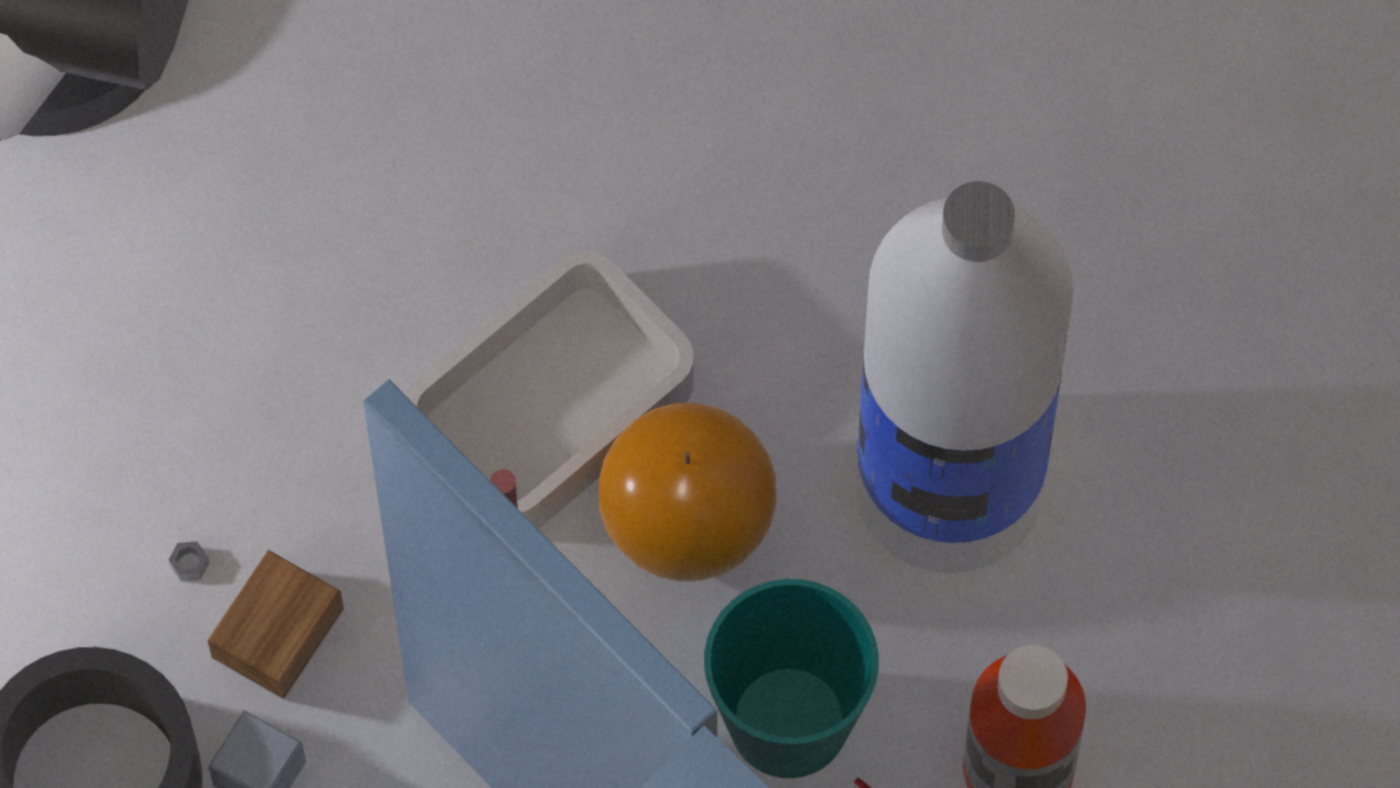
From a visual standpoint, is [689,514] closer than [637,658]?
No

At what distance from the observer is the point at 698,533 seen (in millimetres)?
2557

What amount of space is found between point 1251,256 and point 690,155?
0.272 meters

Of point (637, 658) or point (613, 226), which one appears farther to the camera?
point (613, 226)

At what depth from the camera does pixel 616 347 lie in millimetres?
2658

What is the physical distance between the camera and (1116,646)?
2605 millimetres

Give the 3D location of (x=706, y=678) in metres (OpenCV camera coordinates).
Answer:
(0.003, 0.127, 2.510)

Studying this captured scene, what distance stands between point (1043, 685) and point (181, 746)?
0.391m

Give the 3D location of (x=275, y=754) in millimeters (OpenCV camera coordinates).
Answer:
(-192, 163, 2553)

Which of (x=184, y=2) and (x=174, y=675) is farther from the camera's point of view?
(x=174, y=675)

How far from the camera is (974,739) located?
8.246 ft

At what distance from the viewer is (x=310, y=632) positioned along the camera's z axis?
258.0 cm

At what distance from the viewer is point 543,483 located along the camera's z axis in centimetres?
260.1

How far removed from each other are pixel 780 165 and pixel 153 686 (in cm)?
40.3

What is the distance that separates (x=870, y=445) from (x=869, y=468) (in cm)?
2.7

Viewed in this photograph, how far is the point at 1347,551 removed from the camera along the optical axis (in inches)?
103.24

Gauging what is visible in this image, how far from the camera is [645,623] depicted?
2.609m
